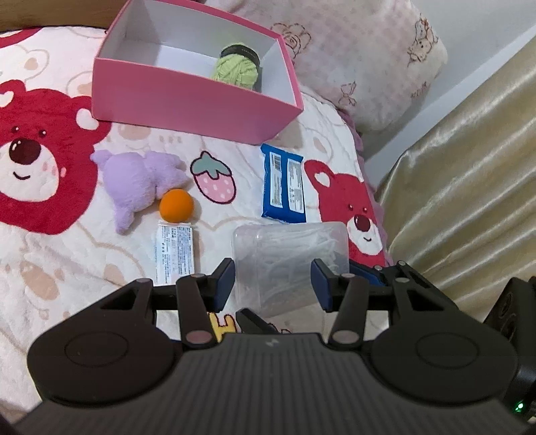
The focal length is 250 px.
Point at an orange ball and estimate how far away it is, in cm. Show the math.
Pixel: (176, 205)
Opposite edges: (176, 188), (176, 223)
Apparent size = 223 - 188 = 35 px
Physical size ~ 4.0 cm
Depth = focal length * physical size / apparent size = 250 * 4.0 / 35 = 28.6 cm
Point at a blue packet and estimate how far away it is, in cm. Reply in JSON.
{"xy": [284, 184], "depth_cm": 39.9}
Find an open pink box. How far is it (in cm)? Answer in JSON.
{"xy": [187, 103], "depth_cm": 28.9}
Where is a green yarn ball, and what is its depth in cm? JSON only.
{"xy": [234, 68], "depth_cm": 35.9}
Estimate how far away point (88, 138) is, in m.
0.26
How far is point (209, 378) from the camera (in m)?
0.04
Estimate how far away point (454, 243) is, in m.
0.64
